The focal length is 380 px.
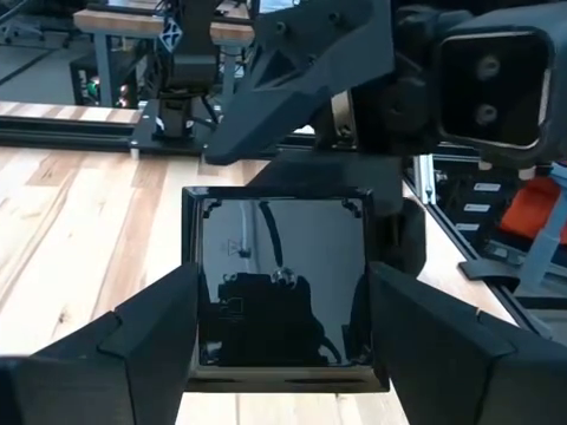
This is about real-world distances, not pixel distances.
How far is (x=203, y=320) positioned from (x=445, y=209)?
2.198 feet

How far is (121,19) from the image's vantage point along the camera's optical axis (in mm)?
1563

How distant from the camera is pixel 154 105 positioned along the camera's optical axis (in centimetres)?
66.5

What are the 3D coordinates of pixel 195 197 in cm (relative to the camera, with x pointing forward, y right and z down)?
(10.4, -2.4, -0.4)

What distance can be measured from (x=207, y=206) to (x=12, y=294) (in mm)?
320

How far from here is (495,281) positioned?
0.430 metres

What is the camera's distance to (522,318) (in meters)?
0.392

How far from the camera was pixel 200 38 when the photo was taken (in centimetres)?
50.3

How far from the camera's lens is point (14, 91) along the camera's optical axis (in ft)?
8.750

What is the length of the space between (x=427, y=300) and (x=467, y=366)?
1.8 cm

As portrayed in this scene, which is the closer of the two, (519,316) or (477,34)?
(477,34)

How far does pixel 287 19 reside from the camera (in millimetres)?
167

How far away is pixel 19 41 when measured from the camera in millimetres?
3637

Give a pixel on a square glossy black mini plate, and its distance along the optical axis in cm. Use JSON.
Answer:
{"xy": [281, 283], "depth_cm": 10.2}

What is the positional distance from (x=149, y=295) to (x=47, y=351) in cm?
2.5

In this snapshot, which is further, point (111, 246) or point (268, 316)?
point (111, 246)

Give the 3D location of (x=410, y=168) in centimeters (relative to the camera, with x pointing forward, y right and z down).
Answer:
(62.6, 19.9, -7.0)

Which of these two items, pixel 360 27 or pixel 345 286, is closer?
pixel 345 286
